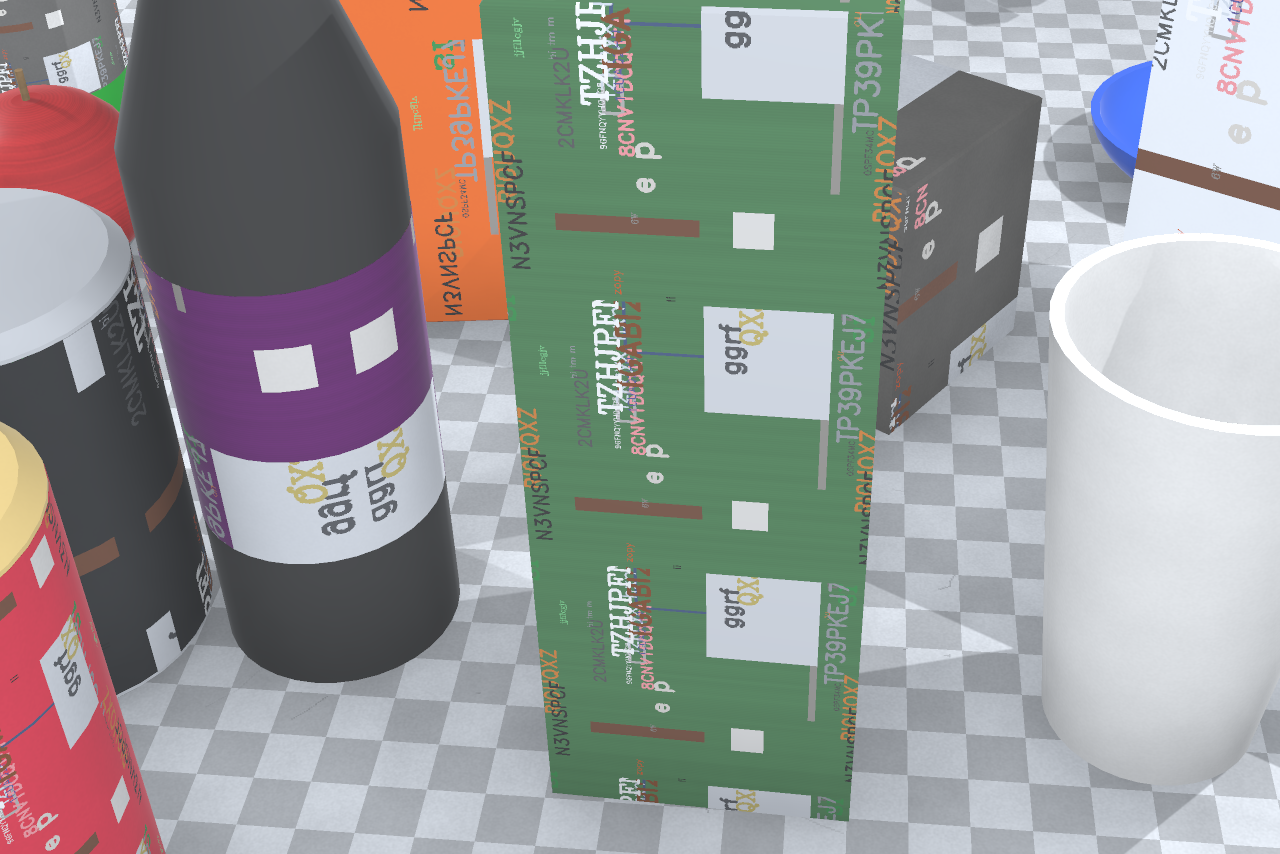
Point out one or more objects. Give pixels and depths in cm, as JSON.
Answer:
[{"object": "cup", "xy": [1163, 505], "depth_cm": 33.9}]

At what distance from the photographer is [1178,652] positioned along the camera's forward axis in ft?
1.197

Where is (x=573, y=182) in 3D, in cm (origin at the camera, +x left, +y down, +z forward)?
(1.1, -4.2, 29.8)

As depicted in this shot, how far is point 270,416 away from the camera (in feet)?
1.241

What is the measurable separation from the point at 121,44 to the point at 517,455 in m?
0.281

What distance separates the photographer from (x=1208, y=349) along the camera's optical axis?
0.387 metres

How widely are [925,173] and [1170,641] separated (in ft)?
0.495

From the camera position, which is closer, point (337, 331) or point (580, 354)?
point (580, 354)

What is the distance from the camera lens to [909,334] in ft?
1.588

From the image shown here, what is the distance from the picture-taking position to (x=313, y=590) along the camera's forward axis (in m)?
0.410

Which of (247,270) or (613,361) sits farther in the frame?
(247,270)

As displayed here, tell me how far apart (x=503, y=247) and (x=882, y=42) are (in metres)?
0.077

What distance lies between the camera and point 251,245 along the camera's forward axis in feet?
1.153

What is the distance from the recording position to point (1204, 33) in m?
0.445

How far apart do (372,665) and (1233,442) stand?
0.701ft

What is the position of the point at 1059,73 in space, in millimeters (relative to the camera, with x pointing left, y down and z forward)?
(-164, -138, 676)

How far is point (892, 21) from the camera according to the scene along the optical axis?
0.271 m

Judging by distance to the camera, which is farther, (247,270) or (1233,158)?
(1233,158)
